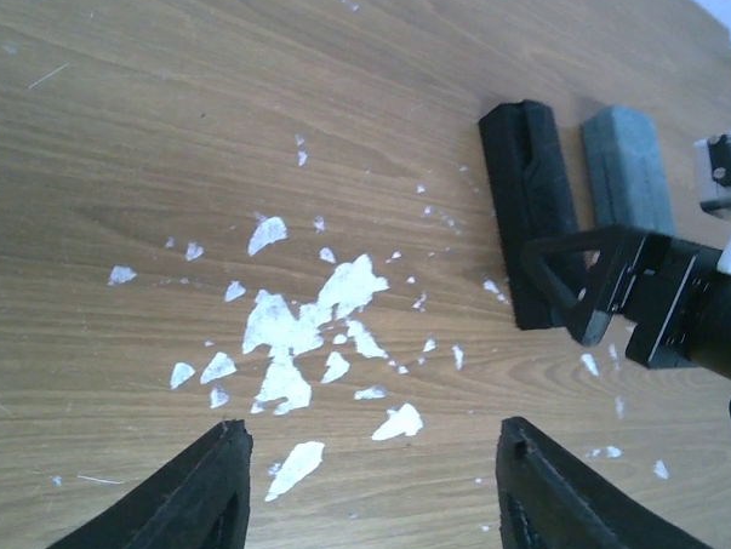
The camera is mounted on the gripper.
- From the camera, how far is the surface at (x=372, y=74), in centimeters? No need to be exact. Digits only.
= 31
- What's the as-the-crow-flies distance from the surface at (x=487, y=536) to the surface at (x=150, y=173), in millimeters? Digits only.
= 281
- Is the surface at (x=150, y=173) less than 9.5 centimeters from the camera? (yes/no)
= No
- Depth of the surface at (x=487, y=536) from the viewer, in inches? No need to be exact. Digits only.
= 11
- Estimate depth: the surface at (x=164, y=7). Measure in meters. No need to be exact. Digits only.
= 0.25
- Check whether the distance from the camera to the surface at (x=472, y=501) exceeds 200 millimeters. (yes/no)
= Yes
